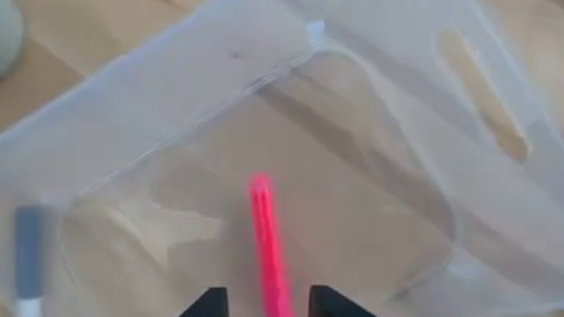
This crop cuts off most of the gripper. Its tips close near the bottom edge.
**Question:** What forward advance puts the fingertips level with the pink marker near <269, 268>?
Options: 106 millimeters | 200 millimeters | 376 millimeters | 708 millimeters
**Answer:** 106 millimeters

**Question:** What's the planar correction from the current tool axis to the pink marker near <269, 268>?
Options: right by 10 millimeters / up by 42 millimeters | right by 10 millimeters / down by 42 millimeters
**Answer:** right by 10 millimeters / down by 42 millimeters

